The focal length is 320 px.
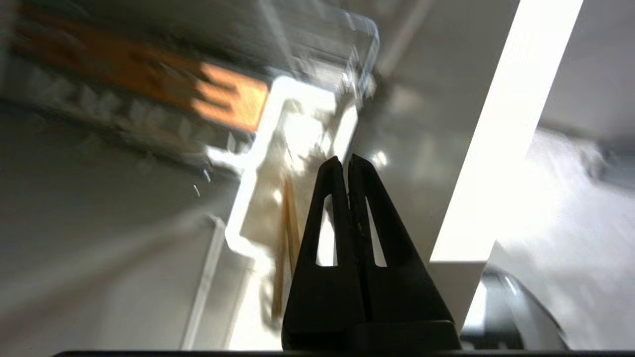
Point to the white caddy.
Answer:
(277, 164)

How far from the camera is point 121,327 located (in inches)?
10.77
